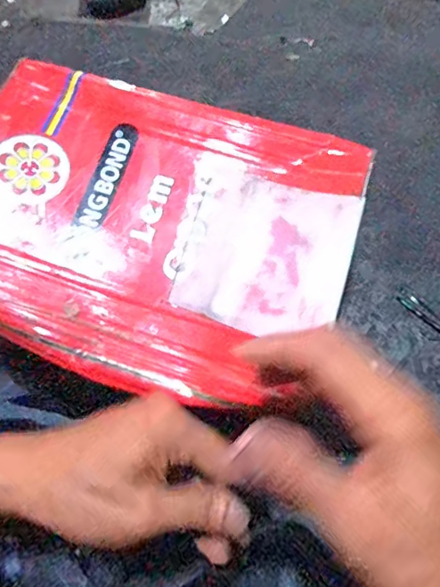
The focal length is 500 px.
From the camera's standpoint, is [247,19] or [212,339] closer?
[212,339]

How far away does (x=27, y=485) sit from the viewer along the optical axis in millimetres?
276

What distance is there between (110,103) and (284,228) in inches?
8.01

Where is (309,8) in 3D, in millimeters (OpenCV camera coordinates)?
(149, -473, 764)

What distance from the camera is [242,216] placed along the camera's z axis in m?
0.428

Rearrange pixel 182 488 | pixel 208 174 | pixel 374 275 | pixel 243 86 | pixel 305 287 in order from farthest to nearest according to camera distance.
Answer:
pixel 243 86 → pixel 374 275 → pixel 208 174 → pixel 305 287 → pixel 182 488

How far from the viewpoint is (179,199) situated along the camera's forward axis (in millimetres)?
437

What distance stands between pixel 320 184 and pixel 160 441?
24.7 cm

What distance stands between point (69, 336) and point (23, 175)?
0.147 meters

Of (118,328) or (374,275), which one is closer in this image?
(118,328)

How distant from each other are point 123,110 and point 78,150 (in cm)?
5.6

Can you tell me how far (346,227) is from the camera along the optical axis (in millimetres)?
403

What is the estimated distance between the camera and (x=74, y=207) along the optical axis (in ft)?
1.410

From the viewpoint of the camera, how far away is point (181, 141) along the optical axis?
0.445 meters

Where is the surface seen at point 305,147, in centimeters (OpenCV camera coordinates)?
(7.6, -13.0, 42.5)

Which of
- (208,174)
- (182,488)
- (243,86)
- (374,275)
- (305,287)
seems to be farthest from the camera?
(243,86)

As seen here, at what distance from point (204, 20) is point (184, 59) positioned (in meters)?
0.103

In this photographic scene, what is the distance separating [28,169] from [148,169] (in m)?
0.105

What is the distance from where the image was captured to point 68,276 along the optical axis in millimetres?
422

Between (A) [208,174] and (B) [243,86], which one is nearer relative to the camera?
(A) [208,174]

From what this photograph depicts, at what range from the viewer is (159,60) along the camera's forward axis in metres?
0.754

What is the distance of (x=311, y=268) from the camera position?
401 mm

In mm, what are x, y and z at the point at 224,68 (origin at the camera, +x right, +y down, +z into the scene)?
(7, -359, 748)
